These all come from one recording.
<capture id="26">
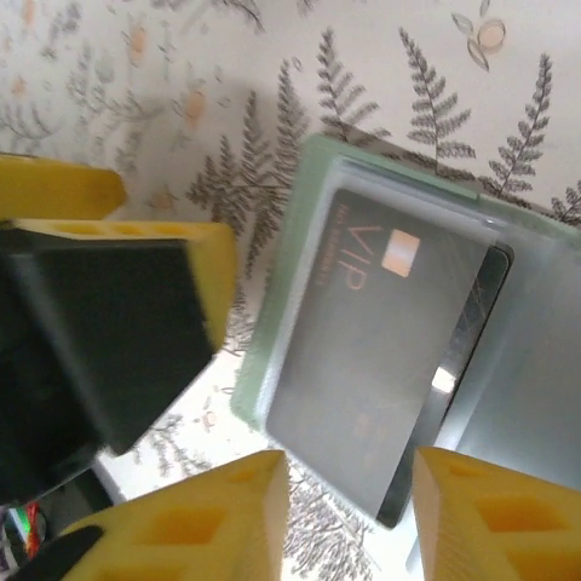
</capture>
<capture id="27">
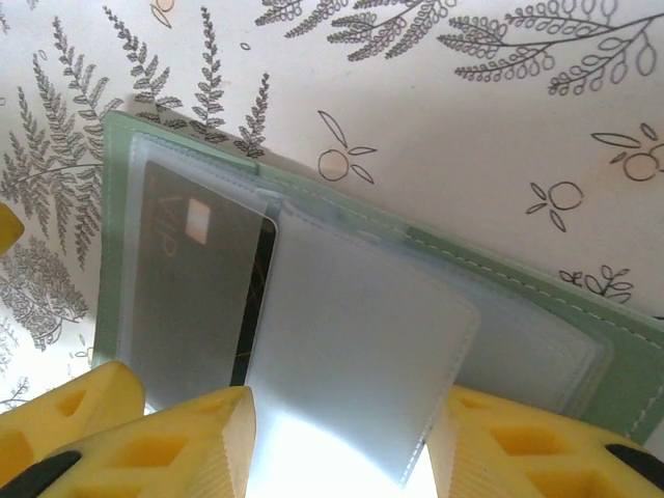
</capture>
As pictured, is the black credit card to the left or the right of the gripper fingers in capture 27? left
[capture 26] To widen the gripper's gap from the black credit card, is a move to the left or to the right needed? left
